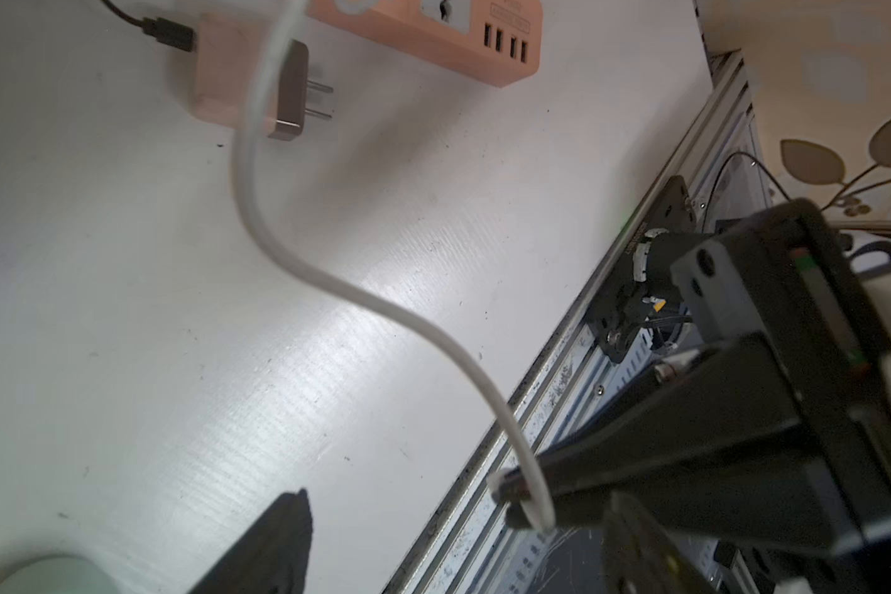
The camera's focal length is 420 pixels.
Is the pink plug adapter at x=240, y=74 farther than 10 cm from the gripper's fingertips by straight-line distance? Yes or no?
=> Yes.
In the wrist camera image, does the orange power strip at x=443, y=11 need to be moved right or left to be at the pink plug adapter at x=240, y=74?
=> Left.
